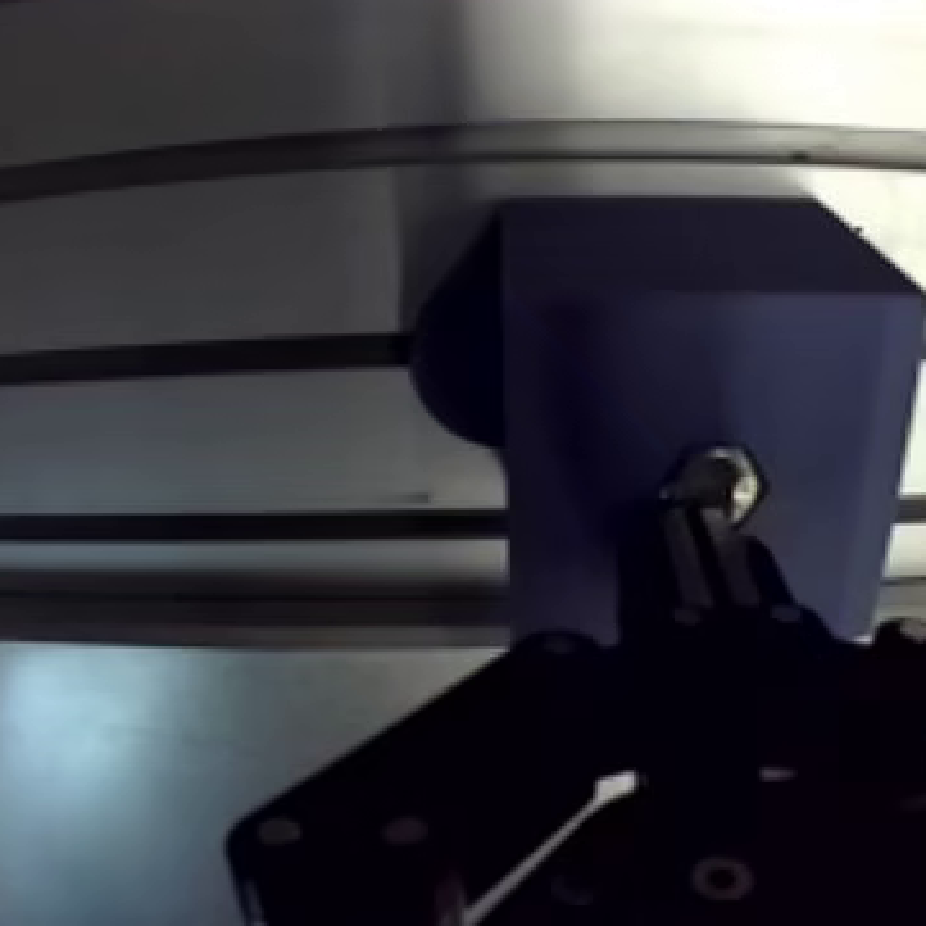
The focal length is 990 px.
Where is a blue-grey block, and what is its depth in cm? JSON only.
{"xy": [716, 324], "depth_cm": 16.1}
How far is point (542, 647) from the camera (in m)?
0.13
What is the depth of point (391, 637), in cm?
26.6
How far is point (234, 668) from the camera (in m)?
0.27
